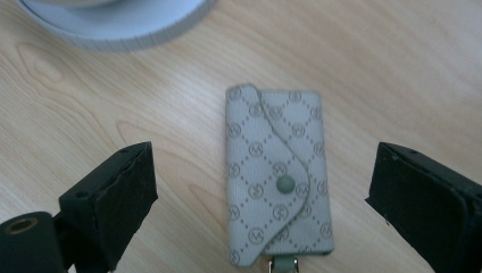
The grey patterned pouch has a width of 6.2 centimetres.
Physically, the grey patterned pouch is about 10.2 centimetres in length.
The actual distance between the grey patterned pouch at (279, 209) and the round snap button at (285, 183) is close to 1.5 centimetres.
